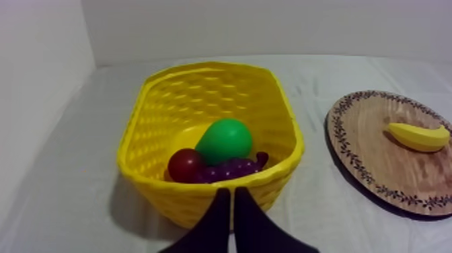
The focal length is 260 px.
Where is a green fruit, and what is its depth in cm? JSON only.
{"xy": [224, 143], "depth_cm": 32.1}
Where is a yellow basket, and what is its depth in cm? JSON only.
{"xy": [196, 93], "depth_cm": 40.6}
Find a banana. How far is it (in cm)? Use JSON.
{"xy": [424, 140], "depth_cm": 33.6}
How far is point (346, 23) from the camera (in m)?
0.607
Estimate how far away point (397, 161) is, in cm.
33.8
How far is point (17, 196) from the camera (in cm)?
32.2
